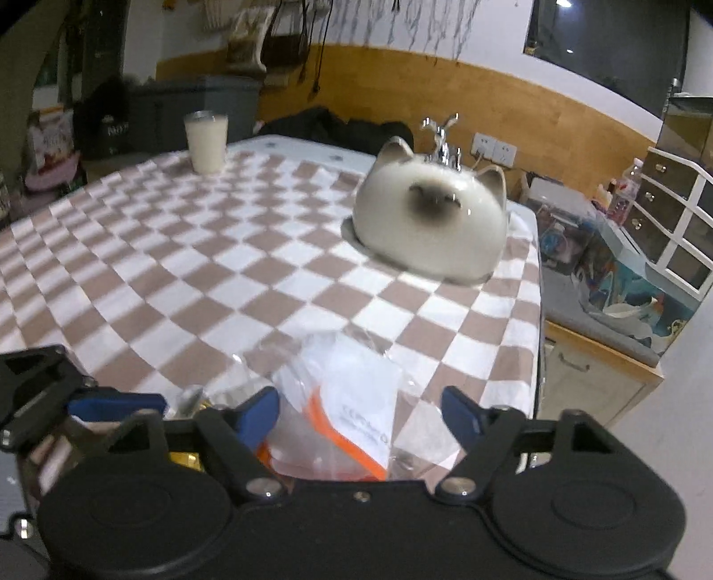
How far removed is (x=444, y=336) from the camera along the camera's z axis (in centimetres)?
26.1

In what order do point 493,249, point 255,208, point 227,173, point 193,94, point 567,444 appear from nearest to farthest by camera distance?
point 567,444
point 493,249
point 255,208
point 227,173
point 193,94

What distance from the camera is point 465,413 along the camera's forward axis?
106mm

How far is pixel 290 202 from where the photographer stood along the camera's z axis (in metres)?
0.415

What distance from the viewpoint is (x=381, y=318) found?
0.875ft

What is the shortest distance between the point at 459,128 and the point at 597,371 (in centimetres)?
96.6

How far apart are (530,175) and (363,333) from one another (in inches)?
41.79

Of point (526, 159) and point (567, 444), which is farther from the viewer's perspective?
point (526, 159)

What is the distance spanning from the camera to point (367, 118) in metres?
1.204

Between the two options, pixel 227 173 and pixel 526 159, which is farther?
pixel 526 159

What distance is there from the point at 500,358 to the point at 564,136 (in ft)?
3.743

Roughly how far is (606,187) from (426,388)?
1.238 meters

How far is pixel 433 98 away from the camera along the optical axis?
106.3cm

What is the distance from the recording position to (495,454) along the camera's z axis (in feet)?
0.218

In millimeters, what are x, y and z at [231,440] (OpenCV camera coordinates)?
(-32, 32, 72)

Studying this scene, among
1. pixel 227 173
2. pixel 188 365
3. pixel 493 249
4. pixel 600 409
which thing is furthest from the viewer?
pixel 600 409

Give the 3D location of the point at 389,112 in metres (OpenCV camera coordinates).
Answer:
(0.101, -0.786, 1.158)

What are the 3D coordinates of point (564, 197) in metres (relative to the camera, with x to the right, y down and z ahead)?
(0.617, -0.343, 0.845)

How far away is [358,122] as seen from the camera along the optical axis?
1.114m

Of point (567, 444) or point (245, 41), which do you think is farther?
point (245, 41)

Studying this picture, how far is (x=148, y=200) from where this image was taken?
1.279 feet

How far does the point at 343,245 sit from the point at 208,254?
0.142 m

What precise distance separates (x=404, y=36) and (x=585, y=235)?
990mm
